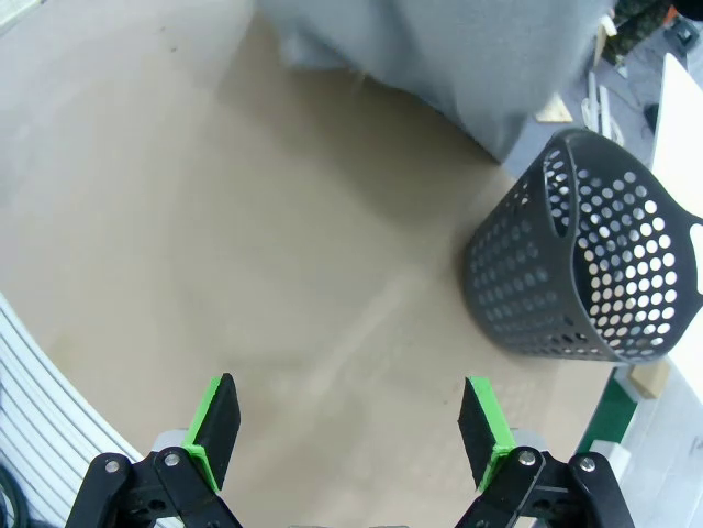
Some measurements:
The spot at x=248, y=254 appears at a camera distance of 43.9 cm.
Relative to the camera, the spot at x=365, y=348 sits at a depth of 44.2 cm.
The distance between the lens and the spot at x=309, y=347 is 42.9 cm.
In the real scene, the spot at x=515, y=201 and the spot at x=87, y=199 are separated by 48.6 cm, point to point.
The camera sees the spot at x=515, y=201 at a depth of 35.7 cm.
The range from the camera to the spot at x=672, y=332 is 34.1 cm.
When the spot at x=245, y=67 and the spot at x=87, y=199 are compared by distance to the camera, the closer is the spot at x=87, y=199.
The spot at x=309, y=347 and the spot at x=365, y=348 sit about 6.3 cm from each other.
